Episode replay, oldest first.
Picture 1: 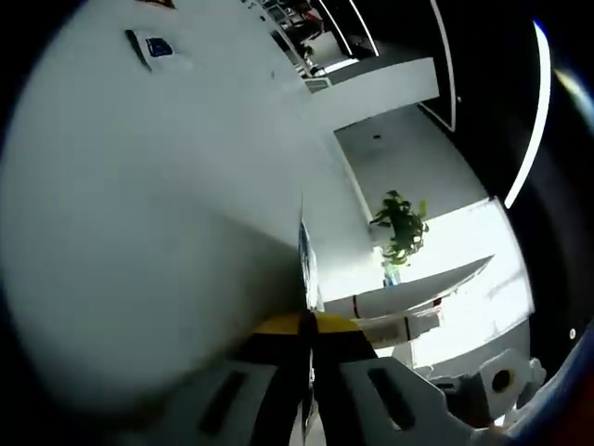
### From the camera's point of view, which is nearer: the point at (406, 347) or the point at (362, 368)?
point at (362, 368)

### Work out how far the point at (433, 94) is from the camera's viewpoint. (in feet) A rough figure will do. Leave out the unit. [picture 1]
7

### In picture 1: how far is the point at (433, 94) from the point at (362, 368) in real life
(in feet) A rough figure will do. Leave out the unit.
12

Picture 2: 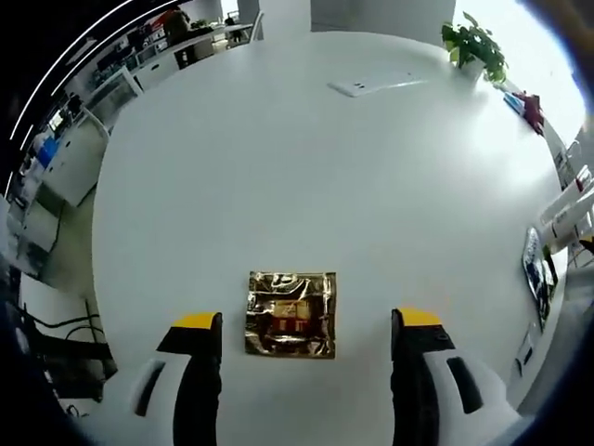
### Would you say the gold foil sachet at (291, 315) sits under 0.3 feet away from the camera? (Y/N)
N

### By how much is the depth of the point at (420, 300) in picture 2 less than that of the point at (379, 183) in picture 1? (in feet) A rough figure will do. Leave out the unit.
9

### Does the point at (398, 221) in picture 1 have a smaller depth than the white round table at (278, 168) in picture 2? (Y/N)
N

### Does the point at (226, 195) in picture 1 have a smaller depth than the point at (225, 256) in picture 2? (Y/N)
Y

